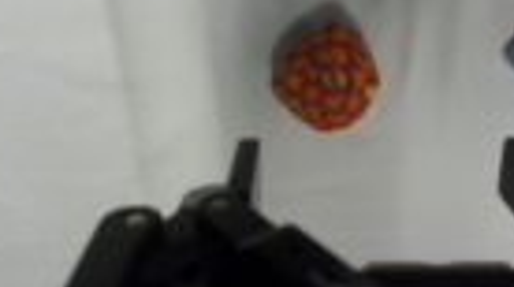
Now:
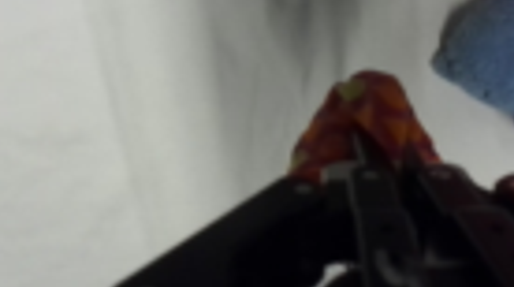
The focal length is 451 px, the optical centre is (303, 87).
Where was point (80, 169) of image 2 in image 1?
[127, 116]
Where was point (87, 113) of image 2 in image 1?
[141, 62]
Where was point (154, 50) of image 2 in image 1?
[217, 5]
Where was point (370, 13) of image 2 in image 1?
out of view
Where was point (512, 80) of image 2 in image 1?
out of view
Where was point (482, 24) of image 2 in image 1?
out of view
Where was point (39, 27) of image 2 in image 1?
out of view
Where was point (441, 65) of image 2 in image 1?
out of view
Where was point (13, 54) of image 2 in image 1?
out of view
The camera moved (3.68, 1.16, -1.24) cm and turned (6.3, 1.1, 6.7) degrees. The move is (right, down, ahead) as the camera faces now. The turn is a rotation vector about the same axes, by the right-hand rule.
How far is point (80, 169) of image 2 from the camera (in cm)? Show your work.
In image 1: (127, 116)
Lens distortion: small
With the camera's turn undone = (127, 116) rotated by (-6.3, -1.1, -6.7) degrees = (122, 188)
Disparity in x = 122 − 80 = 42 px
Pixels from centre = 122 − 303 = -181 px
Depth = (focal length × move right − pixels from centre × move ahead) ÷ disparity = (451 × 3.68 − (-181) × (-1.24)) ÷ 42 = (1659.68 − 224.44) ÷ 42 = 1435.24 ÷ 42 = 34.2 cm
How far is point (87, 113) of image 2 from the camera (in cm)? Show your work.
In image 1: (141, 62)
Lens distortion: small
With the camera's turn undone = (141, 62) rotated by (-6.3, -1.1, -6.7) degrees = (132, 131)
Disparity in x = 132 − 87 = 45 px
Pixels from centre = 132 − 303 = -171 px
Depth = (focal length × move right − pixels from centre × move ahead) ÷ disparity = (451 × 3.68 − (-171) × (-1.24)) ÷ 45 = (1659.68 − 212.04) ÷ 45 = 1447.64 ÷ 45 = 32.2 cm
